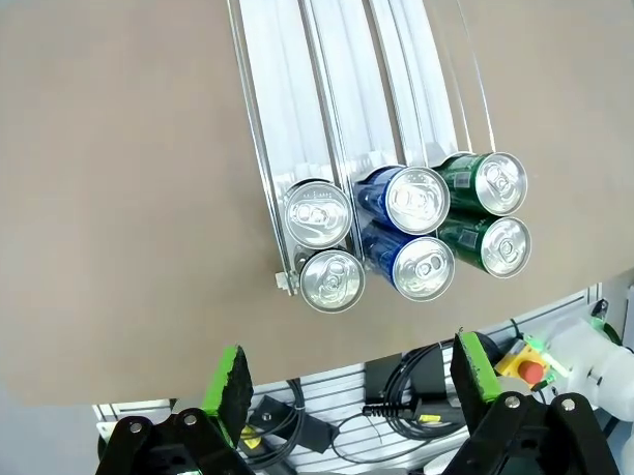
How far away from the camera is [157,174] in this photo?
0.387 m

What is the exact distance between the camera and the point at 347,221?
0.285 meters

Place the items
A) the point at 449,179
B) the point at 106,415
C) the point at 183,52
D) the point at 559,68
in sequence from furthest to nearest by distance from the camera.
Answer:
the point at 106,415 > the point at 559,68 > the point at 183,52 > the point at 449,179

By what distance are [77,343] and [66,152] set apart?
24.1 centimetres

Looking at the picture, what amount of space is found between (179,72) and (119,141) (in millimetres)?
102

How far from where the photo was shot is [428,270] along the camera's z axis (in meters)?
0.281

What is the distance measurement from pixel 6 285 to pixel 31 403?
187mm

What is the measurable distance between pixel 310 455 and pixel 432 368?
0.276m

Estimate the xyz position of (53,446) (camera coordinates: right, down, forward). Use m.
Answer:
(-1.319, 1.030, 1.318)

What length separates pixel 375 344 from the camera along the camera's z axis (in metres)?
0.438

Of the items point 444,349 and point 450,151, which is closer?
point 450,151

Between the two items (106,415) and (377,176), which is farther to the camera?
(106,415)

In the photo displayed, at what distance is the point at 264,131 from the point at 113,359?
33.7cm

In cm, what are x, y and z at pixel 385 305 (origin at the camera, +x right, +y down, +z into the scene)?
(8.1, 8.1, 43.3)

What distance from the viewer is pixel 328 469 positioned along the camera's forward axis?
61.9 cm

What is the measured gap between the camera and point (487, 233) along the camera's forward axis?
0.280m

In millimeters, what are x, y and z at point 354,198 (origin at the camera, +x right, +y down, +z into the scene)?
(40, -42, 394)

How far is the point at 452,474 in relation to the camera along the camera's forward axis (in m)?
0.069

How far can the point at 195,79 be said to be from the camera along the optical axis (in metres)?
0.375

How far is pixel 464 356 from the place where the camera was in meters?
0.118

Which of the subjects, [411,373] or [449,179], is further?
[411,373]

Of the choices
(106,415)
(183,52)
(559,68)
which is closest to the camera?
(183,52)

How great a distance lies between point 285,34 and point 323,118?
0.106 metres
